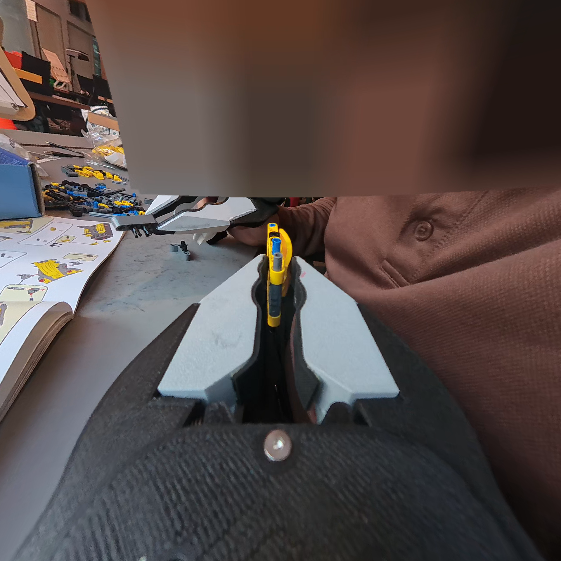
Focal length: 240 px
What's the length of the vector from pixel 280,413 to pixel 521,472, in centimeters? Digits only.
11.1
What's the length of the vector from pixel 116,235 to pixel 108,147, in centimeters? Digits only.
48.3
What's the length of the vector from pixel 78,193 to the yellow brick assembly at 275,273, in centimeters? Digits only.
39.9
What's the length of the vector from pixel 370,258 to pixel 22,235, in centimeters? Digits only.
33.0
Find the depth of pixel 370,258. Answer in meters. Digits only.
0.208
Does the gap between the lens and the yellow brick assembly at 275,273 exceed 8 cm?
yes
